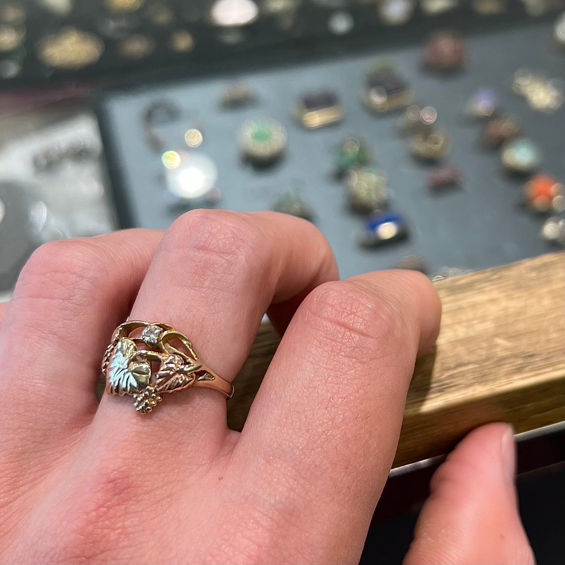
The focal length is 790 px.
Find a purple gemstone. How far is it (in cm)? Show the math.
Location: (386, 82)
Opposite edges: (366, 78), (407, 87)
Apparent size = sqrt((407 - 366)^2 + (87 - 78)^2) = 42 px
True size: about 1.3 cm
Depth = focal length * true size / apparent size = 790 * 1.3 / 42 = 24.5 cm
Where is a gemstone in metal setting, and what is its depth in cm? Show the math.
Location: (384, 229)
Opposite edges: (359, 238), (406, 221)
Apparent size = sqrt((406 - 359)^2 + (238 - 221)^2) = 50 px
True size: about 1.4 cm
Depth = focal length * true size / apparent size = 790 * 1.4 / 50 = 22.1 cm
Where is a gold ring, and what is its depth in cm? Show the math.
Location: (154, 364)
Opposite edges: (104, 354), (232, 384)
Apparent size = sqrt((232 - 104)^2 + (384 - 354)^2) = 131 px
True size: about 2.2 cm
Depth = focal length * true size / apparent size = 790 * 2.2 / 131 = 13.3 cm
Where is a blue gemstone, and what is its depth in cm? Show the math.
Location: (384, 219)
Opposite edges: (366, 225), (403, 217)
Apparent size = sqrt((403 - 366)^2 + (225 - 217)^2) = 38 px
True size: about 1.1 cm
Depth = focal length * true size / apparent size = 790 * 1.1 / 38 = 22.9 cm
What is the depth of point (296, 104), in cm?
25.1
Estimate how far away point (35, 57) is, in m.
0.25
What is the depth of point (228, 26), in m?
0.25
